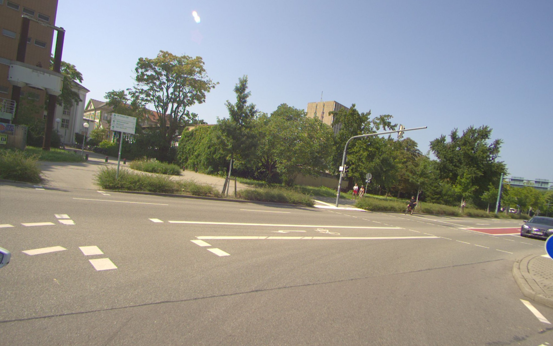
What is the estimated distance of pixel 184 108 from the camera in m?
45.5

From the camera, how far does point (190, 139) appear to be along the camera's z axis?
123 ft

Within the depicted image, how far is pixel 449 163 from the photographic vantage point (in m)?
64.1

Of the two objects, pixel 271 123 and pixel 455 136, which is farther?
pixel 455 136

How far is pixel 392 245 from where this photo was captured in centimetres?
889

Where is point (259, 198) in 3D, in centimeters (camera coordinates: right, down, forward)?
(-111, 101, 1718)

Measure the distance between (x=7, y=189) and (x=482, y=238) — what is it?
2010 cm

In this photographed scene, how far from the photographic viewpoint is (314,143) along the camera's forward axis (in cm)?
2938

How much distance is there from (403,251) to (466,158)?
65380 mm

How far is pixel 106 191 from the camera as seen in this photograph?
40.9 feet

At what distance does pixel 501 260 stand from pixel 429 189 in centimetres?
5663

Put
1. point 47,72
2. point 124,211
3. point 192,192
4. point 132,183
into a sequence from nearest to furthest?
point 124,211 < point 132,183 < point 192,192 < point 47,72

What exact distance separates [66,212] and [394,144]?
120ft

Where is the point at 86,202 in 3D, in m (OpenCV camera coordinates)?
(-6.03, 0.66, 8.98)

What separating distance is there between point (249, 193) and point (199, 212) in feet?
22.4

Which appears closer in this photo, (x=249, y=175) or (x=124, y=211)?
(x=124, y=211)

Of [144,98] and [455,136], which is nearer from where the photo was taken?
[144,98]

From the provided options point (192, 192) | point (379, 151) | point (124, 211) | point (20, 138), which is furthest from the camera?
point (379, 151)

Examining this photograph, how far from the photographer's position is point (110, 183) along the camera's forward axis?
42.4ft

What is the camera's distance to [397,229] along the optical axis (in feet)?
44.4

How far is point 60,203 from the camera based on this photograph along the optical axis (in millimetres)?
8129

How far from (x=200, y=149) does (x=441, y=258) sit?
104ft

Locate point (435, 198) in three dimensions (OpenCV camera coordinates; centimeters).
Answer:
(3280, 354, 5907)
